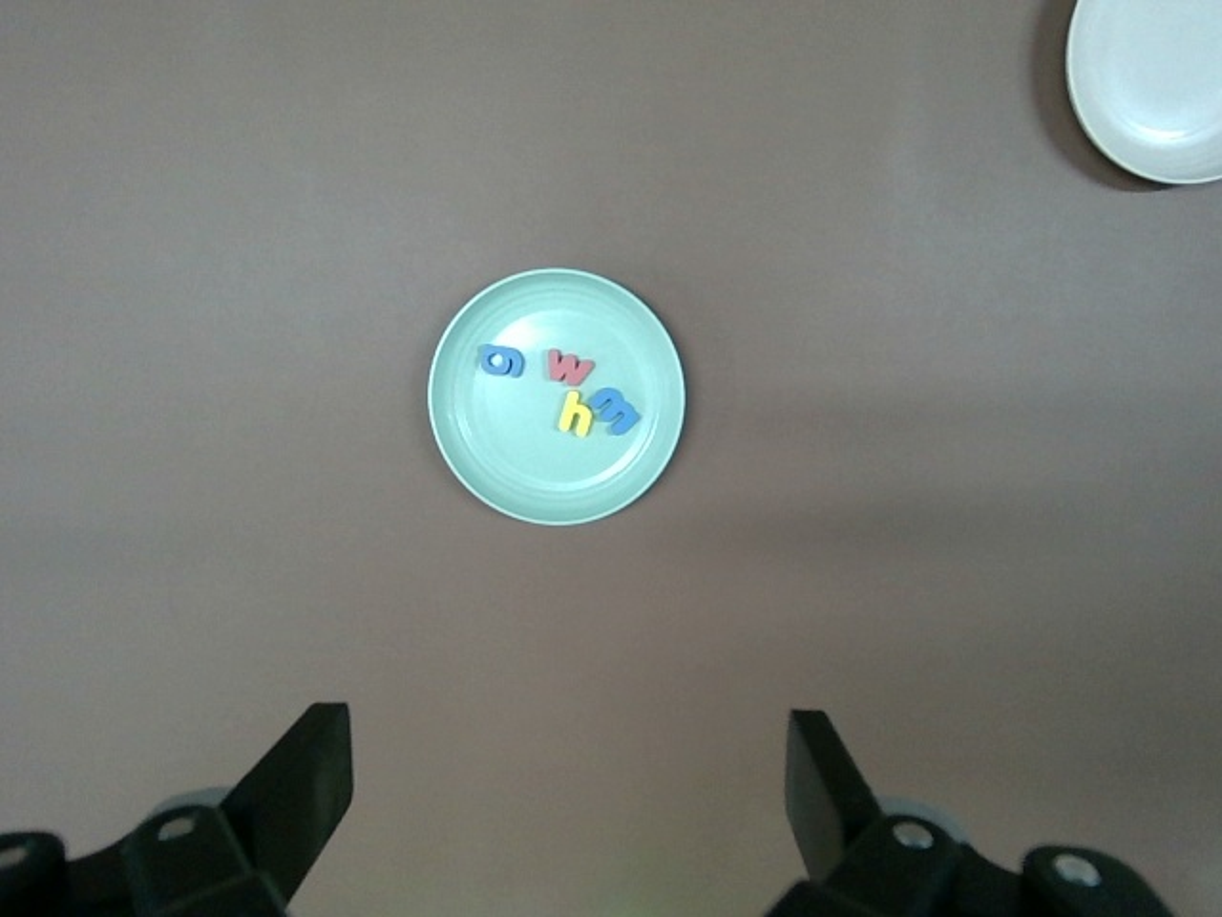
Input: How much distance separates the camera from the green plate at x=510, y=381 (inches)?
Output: Approx. 23.4 inches.
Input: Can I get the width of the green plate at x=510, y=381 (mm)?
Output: Approx. 199 millimetres.
